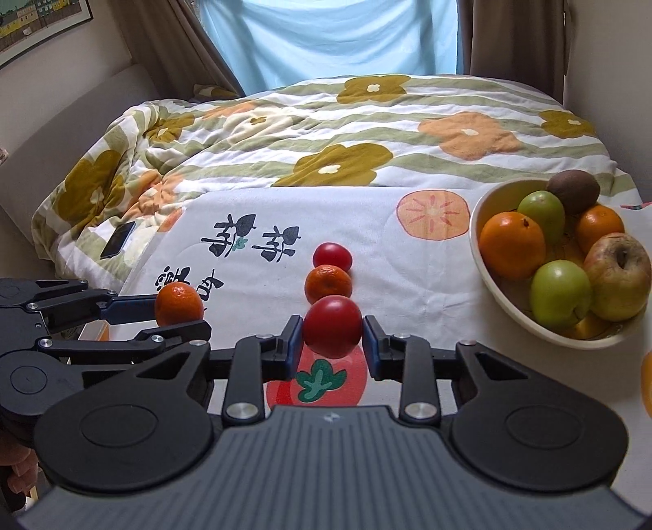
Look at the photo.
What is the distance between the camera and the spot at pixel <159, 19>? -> Roughly 107.3 centimeters.
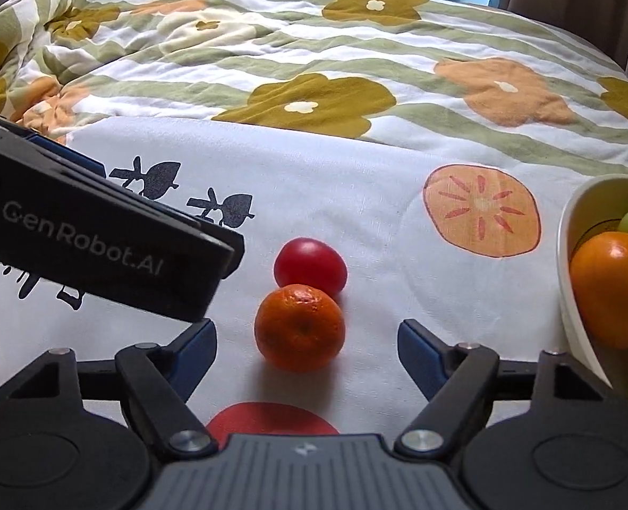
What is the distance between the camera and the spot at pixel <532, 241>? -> Roughly 22.0 centimeters.
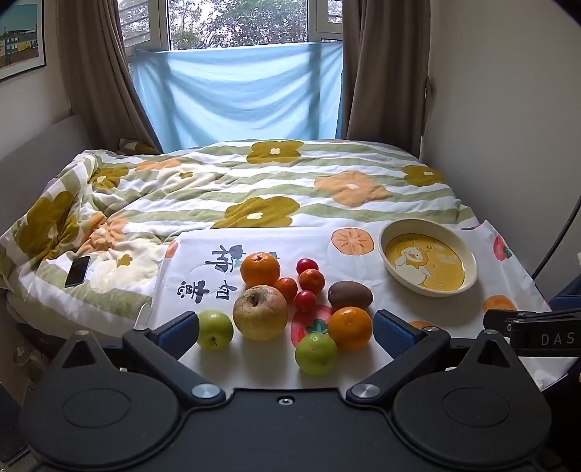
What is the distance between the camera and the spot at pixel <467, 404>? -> Roughly 4.8 centimeters.
